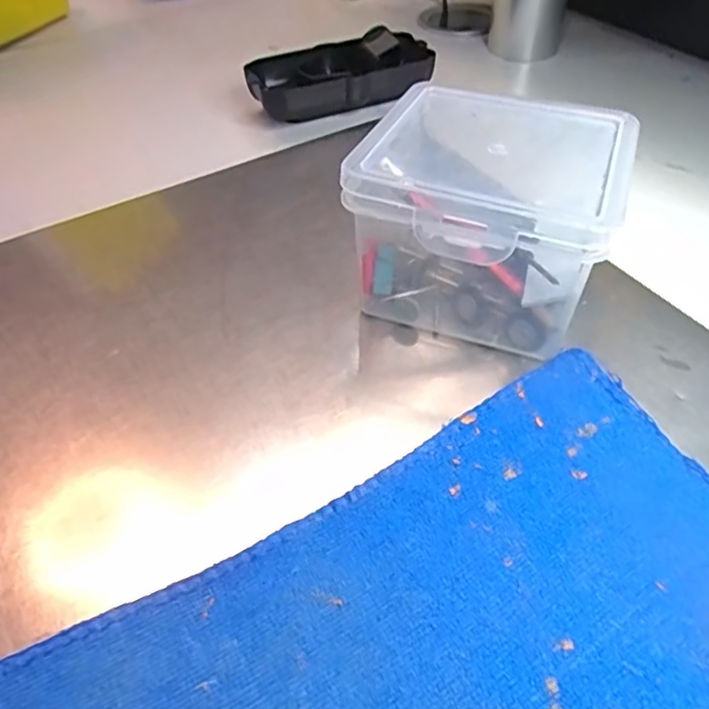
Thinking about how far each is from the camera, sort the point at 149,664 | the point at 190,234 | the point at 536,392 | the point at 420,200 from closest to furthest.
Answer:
the point at 149,664
the point at 420,200
the point at 536,392
the point at 190,234

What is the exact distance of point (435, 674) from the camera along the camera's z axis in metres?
0.15

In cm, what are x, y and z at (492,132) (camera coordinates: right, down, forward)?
(5.0, -8.1, 22.0)

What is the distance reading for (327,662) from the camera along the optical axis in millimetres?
154

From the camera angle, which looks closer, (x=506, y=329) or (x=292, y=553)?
(x=292, y=553)

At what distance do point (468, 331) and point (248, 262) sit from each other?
101 millimetres

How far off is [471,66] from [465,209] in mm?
269

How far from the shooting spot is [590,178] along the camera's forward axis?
0.642 feet

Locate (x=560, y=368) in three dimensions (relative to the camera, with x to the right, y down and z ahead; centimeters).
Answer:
(7.5, 0.5, 21.7)

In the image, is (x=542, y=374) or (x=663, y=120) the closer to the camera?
(x=542, y=374)

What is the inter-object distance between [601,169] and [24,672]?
0.22m

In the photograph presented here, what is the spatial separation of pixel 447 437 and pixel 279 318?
0.09 metres

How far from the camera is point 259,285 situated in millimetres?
256

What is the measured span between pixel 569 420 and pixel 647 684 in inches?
3.17

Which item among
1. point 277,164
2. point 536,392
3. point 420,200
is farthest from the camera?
point 277,164

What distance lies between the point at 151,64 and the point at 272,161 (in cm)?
22.4

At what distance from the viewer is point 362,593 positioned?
0.544 feet

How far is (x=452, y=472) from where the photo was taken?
190 mm

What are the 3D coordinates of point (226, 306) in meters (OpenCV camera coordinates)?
(-0.053, -0.020, 0.249)

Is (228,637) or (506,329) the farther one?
(506,329)

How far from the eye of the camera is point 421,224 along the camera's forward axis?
192mm

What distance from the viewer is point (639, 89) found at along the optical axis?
1.216 feet

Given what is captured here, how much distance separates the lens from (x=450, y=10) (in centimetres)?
46.8
